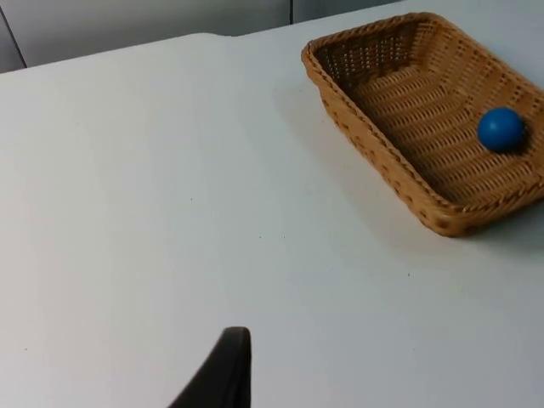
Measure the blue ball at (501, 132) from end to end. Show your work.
Real size ≈ 4.6 cm
Edges: (501, 107), (501, 151)
Size in the image = 151 − 107 = 44 px
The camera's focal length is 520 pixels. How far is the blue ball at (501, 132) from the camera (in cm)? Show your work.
Distance = focal length × real size / size in the image = 520 × 4.6 / 44 = 54.4 cm
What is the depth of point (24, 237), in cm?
48.0
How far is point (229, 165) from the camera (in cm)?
55.7
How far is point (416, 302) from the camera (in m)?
0.45
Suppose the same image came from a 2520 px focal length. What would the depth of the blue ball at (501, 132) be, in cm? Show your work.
Distance = focal length × real size / size in the image = 2520 × 4.6 / 44 = 263.5 cm
